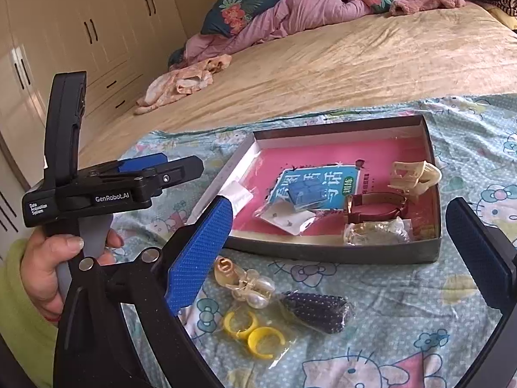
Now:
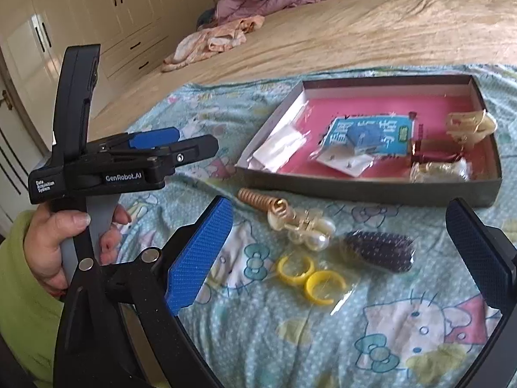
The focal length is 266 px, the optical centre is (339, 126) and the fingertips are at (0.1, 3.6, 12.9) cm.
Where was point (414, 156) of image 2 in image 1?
[350, 214]
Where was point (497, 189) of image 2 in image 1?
[438, 245]
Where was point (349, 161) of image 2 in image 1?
[290, 218]
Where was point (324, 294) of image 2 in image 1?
[263, 349]
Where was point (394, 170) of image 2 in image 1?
[335, 227]
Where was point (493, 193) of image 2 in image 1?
[435, 249]
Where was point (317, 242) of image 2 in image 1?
[257, 301]
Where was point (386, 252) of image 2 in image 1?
[320, 313]
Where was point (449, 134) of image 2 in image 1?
[391, 187]
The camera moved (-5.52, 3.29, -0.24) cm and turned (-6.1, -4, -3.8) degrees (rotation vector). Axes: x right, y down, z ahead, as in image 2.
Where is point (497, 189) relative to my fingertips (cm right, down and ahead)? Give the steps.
Same point in image 1: (438, 245)
Lens distortion: too large to triangulate
Estimated depth ≈ 21.8 cm
Right of the camera ≈ 15.3 cm
Down from the camera ≈ 6.1 cm
Offset = (right, down, depth) - fingertips = (15.3, 6.1, 21.8) - (0.1, 3.6, 12.9) = (15.2, 2.5, 8.9) cm
Between the fingers? no
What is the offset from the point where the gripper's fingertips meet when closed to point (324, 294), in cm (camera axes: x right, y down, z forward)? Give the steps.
Same point in image 1: (263, 349)
Lens distortion: too large to triangulate
Estimated depth ≈ 20.1 cm
Right of the camera ≈ -1.4 cm
Down from the camera ≈ 14.9 cm
Offset = (right, down, depth) - fingertips = (-1.4, 14.9, 20.1) - (0.1, 3.6, 12.9) = (-1.5, 11.3, 7.2) cm
Between the fingers? no
